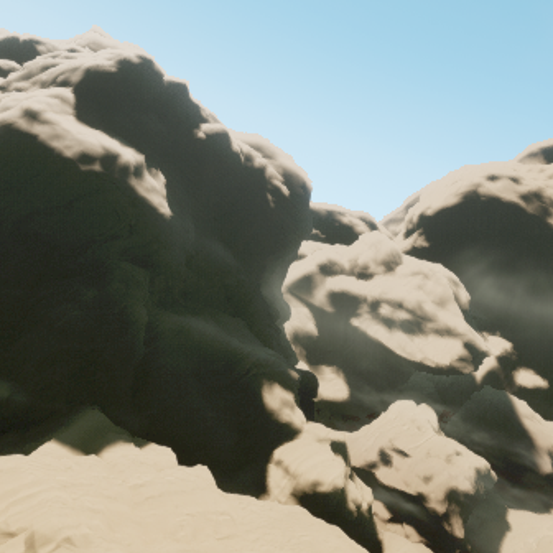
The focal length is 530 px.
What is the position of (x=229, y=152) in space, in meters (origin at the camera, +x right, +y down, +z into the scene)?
(-4.98, -14.62, 61.85)

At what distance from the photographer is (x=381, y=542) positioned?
46447mm

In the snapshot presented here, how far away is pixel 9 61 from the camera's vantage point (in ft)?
187

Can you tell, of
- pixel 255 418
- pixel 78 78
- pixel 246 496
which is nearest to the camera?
pixel 246 496

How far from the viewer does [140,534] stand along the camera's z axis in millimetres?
27358

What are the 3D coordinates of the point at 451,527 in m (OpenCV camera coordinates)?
(17.85, 24.93, 52.74)

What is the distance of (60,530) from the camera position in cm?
2343

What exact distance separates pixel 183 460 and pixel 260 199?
30503mm

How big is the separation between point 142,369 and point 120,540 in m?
19.0

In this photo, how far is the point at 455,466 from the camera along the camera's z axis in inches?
2288

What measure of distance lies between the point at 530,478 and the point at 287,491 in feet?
149

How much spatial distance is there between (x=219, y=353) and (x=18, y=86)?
30.5 metres

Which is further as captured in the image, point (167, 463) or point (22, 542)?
point (167, 463)

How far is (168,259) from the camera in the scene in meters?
49.0

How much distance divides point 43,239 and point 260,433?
22.3m

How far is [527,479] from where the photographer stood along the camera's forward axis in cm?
6934

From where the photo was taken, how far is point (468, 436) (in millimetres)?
76905

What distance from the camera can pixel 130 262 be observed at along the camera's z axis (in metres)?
46.8

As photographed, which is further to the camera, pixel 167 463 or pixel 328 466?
pixel 328 466

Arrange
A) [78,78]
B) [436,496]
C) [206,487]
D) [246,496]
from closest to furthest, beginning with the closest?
1. [206,487]
2. [246,496]
3. [78,78]
4. [436,496]

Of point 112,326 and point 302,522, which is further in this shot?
point 112,326

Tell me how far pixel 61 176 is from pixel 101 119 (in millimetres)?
9392

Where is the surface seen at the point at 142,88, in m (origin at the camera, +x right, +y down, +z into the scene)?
(-13.32, -19.66, 56.08)
